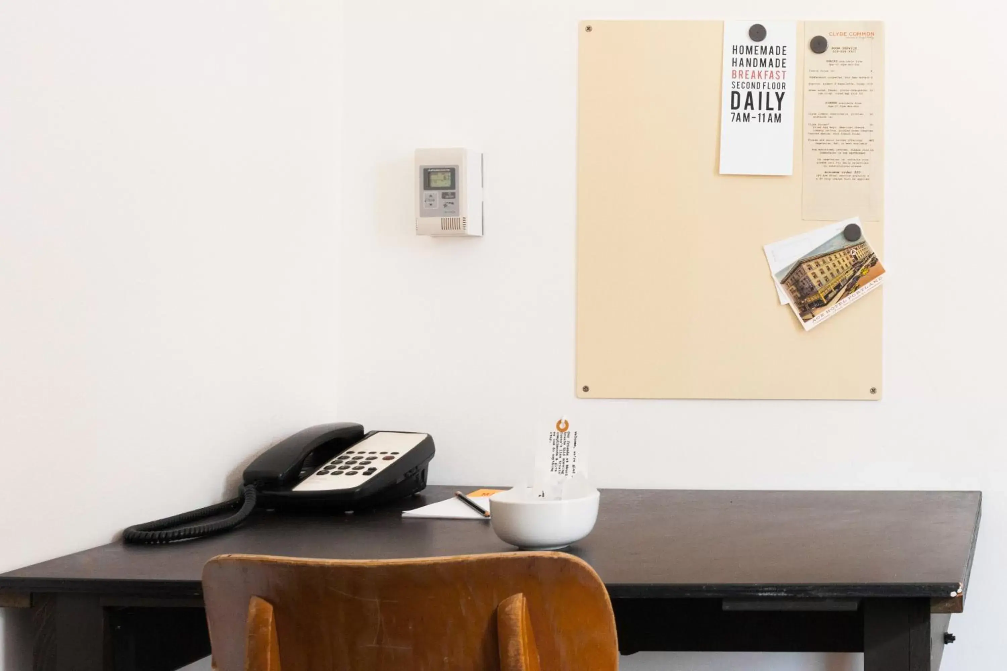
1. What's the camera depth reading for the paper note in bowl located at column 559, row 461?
1.72 metres
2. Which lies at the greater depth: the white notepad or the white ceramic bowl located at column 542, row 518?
the white notepad
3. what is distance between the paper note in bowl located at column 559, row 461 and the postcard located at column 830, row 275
0.63 metres
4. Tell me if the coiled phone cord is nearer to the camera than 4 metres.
yes
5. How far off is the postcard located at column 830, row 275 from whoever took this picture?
2.10 metres
